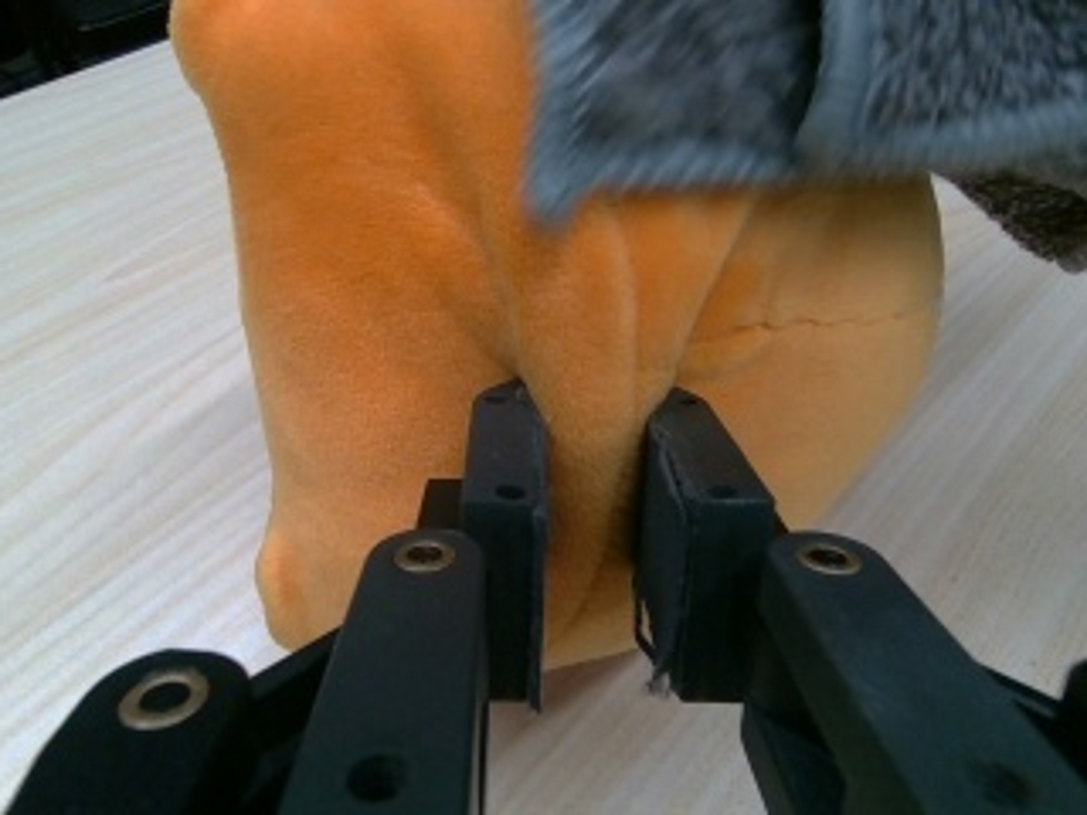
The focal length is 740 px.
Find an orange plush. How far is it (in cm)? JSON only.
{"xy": [749, 297], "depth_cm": 10.4}
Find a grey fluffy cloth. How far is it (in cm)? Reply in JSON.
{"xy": [1054, 100], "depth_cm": 9.9}
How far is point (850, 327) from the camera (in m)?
0.117
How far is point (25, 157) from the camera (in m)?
0.305
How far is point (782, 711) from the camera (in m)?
0.072
